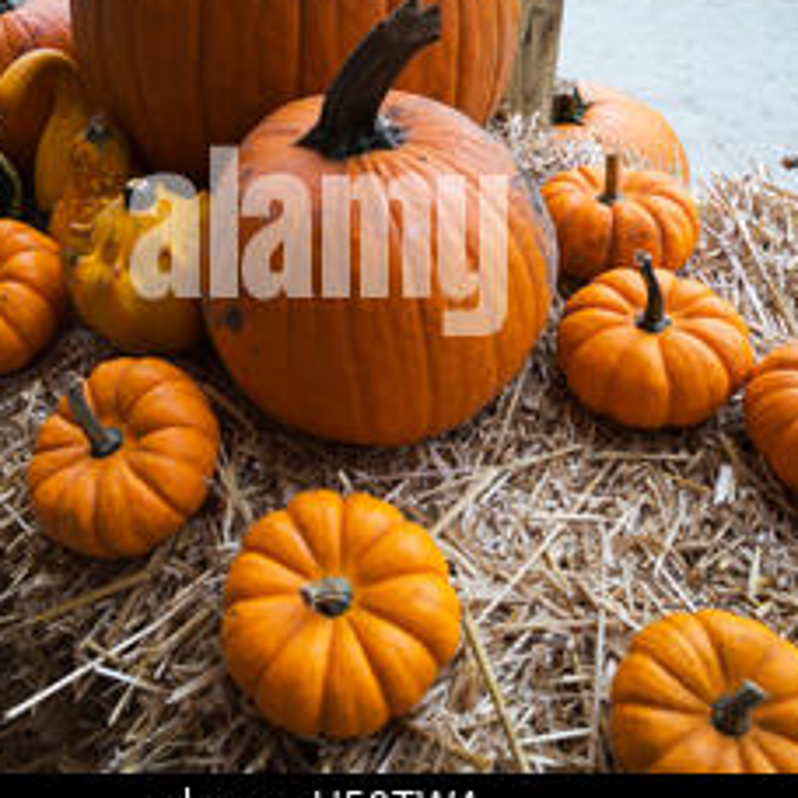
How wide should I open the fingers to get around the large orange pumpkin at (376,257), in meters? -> Just about 0.168 m.
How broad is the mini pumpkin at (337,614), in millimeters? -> Around 100 mm, I'd say.
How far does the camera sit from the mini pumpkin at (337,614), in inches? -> Its depth is about 16.5 in.
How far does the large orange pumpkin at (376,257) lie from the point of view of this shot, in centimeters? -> Roughly 47.5 cm from the viewpoint.
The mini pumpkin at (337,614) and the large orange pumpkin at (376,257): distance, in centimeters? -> I get 16.1 cm.
